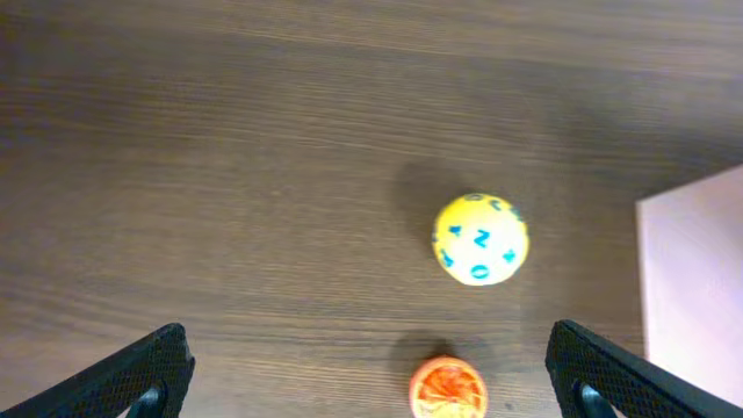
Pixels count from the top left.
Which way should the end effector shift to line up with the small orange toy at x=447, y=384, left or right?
The small orange toy at x=447, y=384? right.
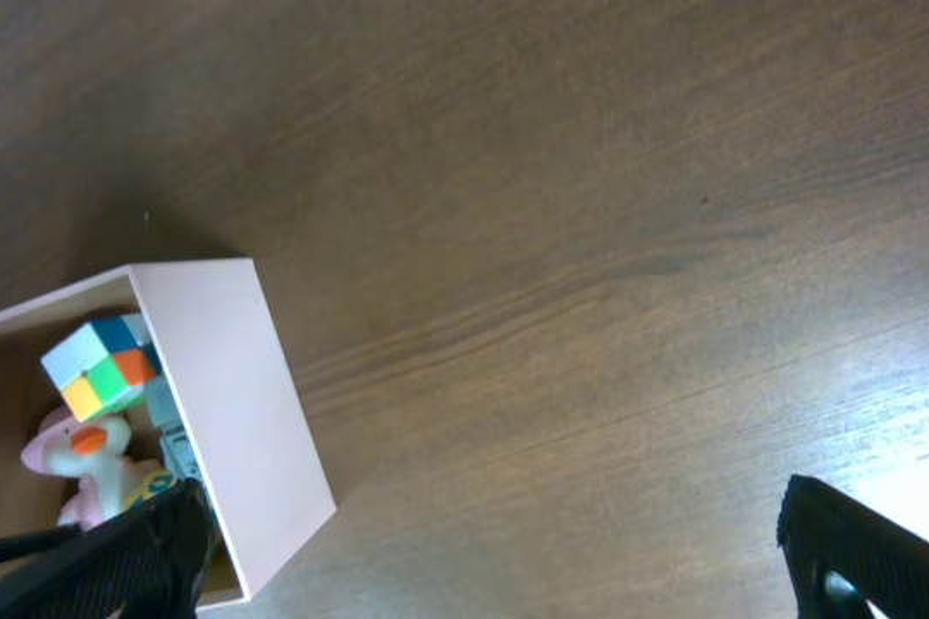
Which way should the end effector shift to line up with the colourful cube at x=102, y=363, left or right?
The colourful cube at x=102, y=363? left.
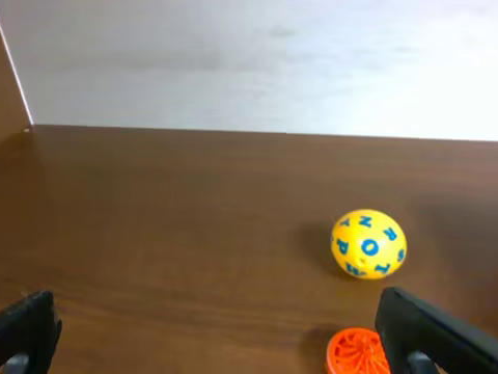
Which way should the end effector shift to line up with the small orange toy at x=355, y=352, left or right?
The small orange toy at x=355, y=352? right.
